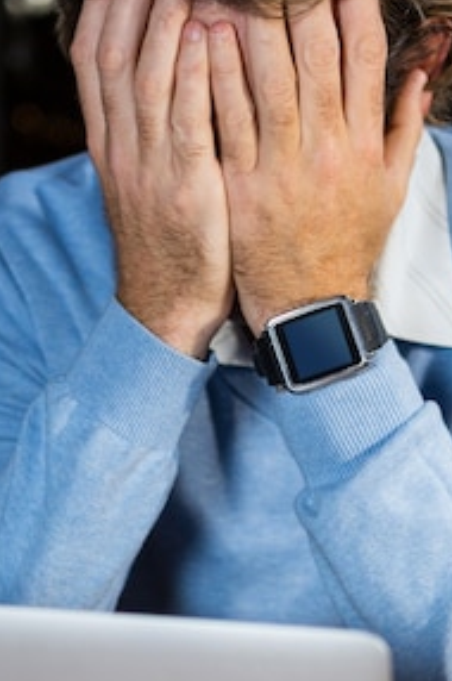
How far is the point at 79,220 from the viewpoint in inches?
59.4

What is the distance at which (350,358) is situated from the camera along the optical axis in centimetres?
115

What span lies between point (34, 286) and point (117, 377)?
0.98 ft

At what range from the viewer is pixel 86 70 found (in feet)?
4.18

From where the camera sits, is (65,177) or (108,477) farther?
(65,177)

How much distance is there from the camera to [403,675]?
1.09 metres

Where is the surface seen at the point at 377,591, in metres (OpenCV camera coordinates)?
(0.10, 0.16, 1.09)

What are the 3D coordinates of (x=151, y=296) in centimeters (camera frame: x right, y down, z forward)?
(-6, -3, 123)

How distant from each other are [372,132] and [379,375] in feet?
0.69

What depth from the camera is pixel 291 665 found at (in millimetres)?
710

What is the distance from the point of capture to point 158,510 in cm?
123

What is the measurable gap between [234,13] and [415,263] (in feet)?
0.89

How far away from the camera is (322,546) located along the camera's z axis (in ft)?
3.67

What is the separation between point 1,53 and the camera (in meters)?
5.96

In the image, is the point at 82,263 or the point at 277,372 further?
the point at 82,263

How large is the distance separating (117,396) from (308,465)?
16 centimetres

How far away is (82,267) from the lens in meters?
1.48

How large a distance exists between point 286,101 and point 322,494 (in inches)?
11.3

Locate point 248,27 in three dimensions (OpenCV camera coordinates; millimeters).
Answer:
(16, -224, 1218)

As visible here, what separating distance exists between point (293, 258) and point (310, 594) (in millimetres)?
311

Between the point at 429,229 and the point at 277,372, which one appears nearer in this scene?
the point at 277,372
